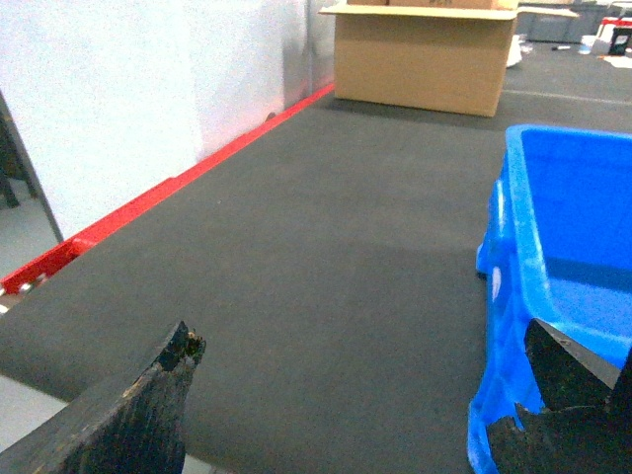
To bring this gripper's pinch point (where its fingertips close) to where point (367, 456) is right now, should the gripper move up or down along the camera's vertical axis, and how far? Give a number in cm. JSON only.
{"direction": "down", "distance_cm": 14.2}

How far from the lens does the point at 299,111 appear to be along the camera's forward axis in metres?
1.12

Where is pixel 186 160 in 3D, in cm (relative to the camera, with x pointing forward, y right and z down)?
(80.4, -28.1, -17.4)

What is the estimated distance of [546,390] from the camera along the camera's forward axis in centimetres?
9.2

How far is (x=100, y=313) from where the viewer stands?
0.44 metres

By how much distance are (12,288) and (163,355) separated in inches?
20.89

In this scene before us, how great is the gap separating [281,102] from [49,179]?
0.60m

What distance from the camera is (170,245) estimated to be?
554 mm

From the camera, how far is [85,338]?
416 millimetres

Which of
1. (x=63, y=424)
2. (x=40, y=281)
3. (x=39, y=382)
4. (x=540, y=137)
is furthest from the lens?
(x=40, y=281)

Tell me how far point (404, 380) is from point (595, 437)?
0.30m

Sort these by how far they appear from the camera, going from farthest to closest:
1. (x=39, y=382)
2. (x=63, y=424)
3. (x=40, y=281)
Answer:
(x=40, y=281) → (x=39, y=382) → (x=63, y=424)

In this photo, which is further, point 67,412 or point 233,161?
point 233,161

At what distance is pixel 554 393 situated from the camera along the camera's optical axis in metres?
0.09

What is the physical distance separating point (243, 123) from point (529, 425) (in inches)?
38.20

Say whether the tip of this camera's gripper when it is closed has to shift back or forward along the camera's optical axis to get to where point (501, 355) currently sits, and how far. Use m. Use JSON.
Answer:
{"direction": "forward", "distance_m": 0.165}

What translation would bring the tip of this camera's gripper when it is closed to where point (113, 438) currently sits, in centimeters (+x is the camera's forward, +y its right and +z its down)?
(-3.2, -4.5, 1.0)

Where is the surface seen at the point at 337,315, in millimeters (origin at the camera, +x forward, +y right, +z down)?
(436, 13, 76)

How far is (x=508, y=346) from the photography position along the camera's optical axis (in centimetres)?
24.9

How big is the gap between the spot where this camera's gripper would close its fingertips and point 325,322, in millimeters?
333

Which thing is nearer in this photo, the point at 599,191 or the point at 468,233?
the point at 599,191

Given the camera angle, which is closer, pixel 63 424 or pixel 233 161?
pixel 63 424

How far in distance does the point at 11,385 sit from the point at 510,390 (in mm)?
437

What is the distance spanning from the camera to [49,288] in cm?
47.9

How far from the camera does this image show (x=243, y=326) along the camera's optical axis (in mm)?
425

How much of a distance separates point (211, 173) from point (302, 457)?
0.57m

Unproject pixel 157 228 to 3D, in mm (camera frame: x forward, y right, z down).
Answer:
(593, -250, -26)
